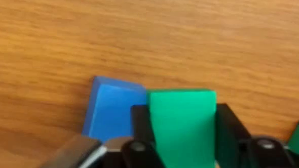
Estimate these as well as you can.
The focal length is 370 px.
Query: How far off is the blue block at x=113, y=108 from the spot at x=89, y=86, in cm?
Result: 4
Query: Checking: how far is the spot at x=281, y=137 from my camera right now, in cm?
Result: 25
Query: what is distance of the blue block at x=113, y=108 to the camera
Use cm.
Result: 18
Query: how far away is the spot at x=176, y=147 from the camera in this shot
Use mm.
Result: 165
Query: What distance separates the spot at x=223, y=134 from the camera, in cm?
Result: 15
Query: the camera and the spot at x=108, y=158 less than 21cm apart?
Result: Yes.
